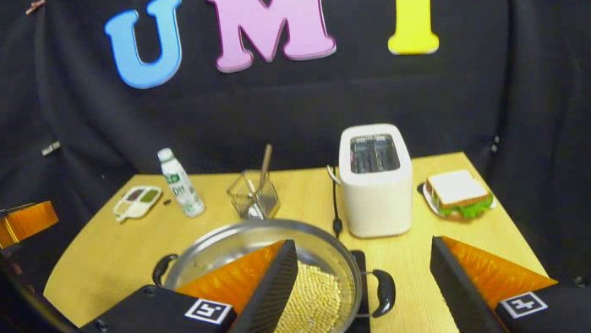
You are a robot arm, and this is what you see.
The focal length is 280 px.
What's the depth to the bottle @ x=180, y=183? -> 0.636 m.
Between the divided dish @ x=137, y=202 and the pot @ x=241, y=241, what's closest to the camera? -> The pot.
Tell me the distance from the viewpoint to the plate @ x=429, y=201. -> 0.525 m.
What is the depth value of the white toaster @ x=374, y=180? -> 0.423 m.
What is the distance between the camera and the stick @ x=265, y=163? -> 0.631 m.
Okay, the spot at x=245, y=303 versus the spot at x=527, y=253: which one's closer to the camera? -> The spot at x=245, y=303.
Which is farther out, the spot at x=447, y=61 or the spot at x=159, y=103? -> The spot at x=159, y=103.
Depth-wise, which is further back, the spot at x=192, y=59 or the spot at x=353, y=131? -> The spot at x=192, y=59.
